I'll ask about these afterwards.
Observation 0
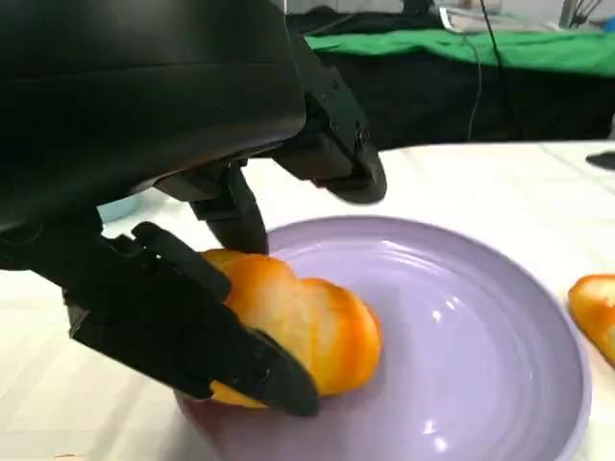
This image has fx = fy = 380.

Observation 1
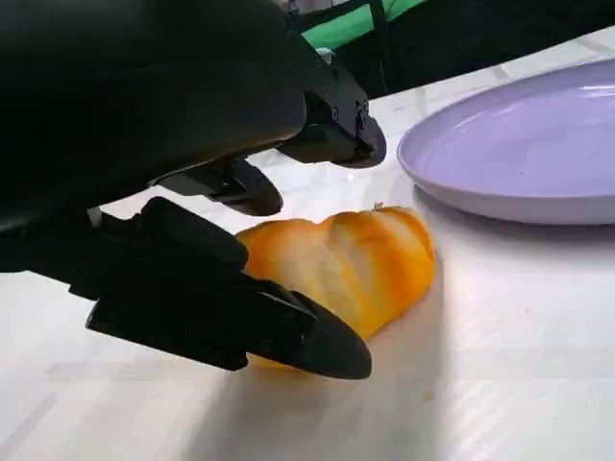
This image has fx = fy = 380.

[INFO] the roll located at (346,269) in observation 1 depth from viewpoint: 13.8 centimeters.
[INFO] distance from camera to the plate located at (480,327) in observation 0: 21.1 centimeters.
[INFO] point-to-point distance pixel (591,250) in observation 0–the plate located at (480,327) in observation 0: 13.7 centimeters.
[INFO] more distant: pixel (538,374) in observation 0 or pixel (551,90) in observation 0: Pixel (551,90) in observation 0.
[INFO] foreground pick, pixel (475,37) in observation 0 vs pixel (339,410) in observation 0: Pixel (339,410) in observation 0.
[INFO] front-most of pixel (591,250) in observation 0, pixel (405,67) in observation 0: Pixel (591,250) in observation 0.
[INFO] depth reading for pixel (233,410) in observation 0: 16.6 centimeters.
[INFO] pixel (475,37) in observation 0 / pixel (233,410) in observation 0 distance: 80.1 centimeters.
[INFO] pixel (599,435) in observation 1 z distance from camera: 9.8 centimeters.
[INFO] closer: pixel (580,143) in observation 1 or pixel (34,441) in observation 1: Pixel (34,441) in observation 1.
